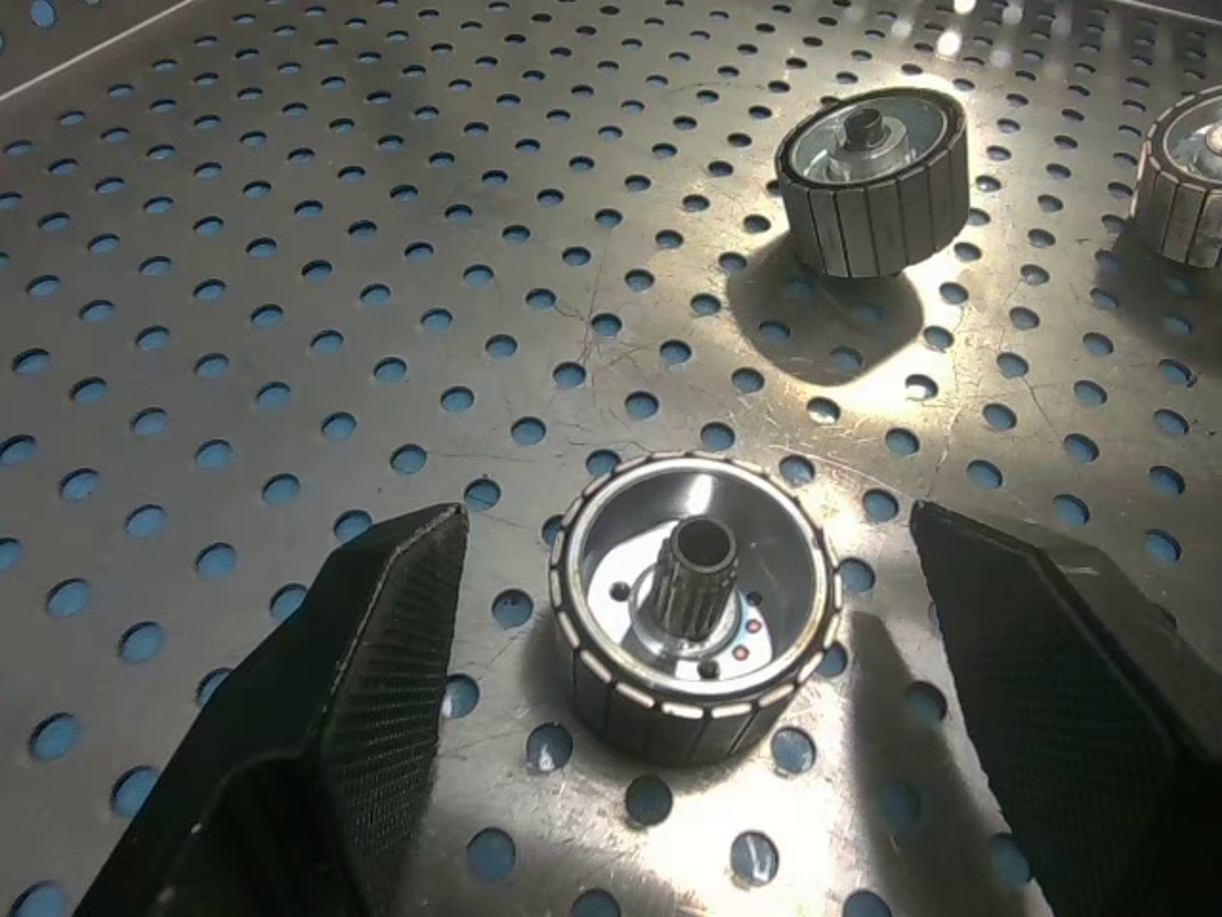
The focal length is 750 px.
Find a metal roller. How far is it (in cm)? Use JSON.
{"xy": [871, 172], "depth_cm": 14.3}
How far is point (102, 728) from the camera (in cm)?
10.0
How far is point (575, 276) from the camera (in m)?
0.154
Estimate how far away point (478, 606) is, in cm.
11.1
